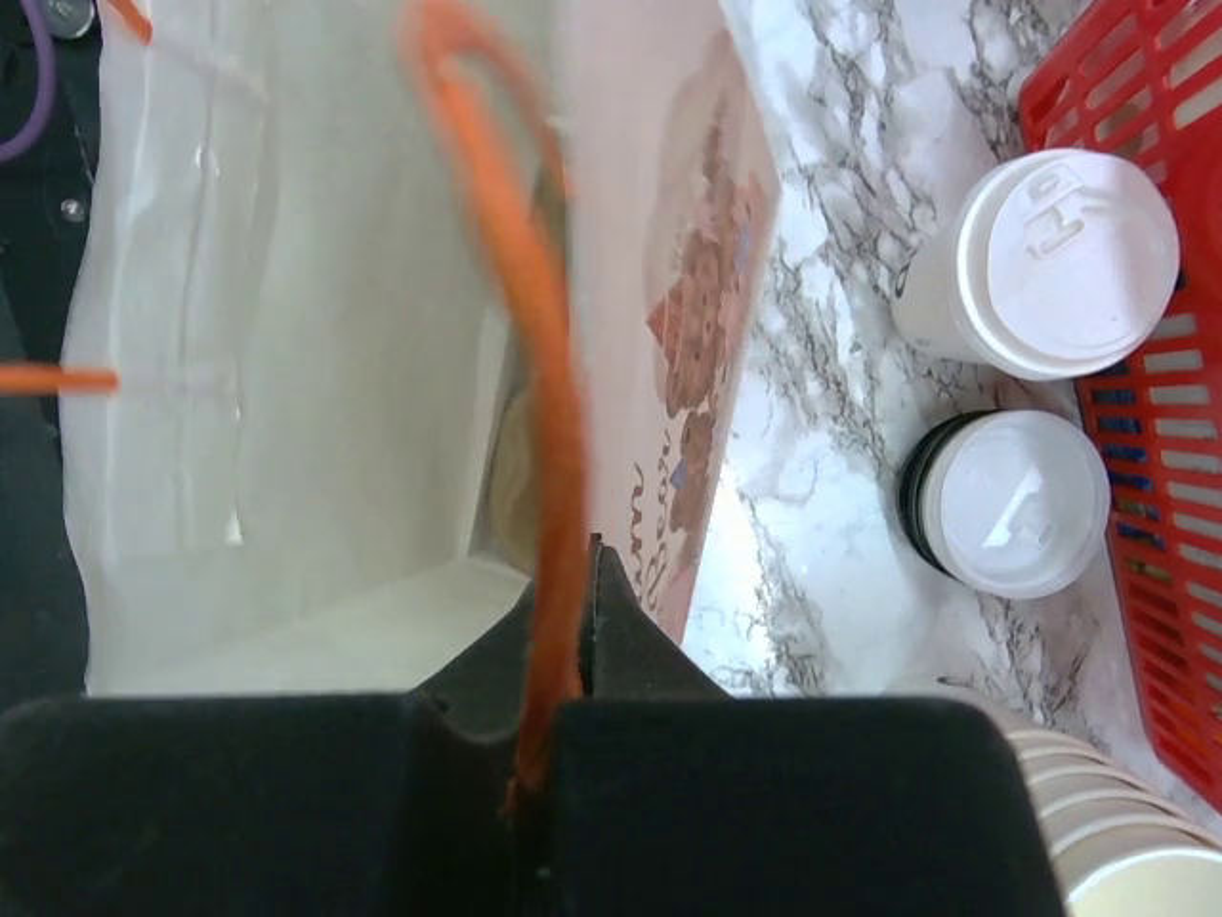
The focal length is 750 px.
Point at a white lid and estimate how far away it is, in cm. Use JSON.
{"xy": [1016, 501], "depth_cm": 37.6}
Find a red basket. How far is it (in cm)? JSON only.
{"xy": [1131, 81], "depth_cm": 30.1}
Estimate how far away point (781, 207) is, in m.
0.40
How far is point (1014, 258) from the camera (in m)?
0.29
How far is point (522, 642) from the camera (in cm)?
9.5
